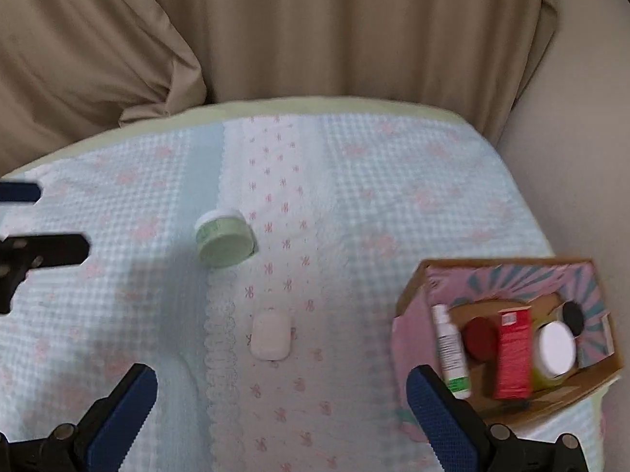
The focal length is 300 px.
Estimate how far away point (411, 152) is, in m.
0.47
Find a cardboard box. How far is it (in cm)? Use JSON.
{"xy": [473, 288], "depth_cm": 28.8}
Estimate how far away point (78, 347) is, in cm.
32.4
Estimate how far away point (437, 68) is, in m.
0.55
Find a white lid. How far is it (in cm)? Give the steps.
Location: (216, 214)
Edge pixels: (196, 222), (241, 212)
Apparent span = sqrt((241 - 196)^2 + (222 - 212)^2) = 46 px
Actual span: about 5.7 cm
Distance from the camera = focal length * actual span / apparent span = 300 * 5.7 / 46 = 37.2 cm
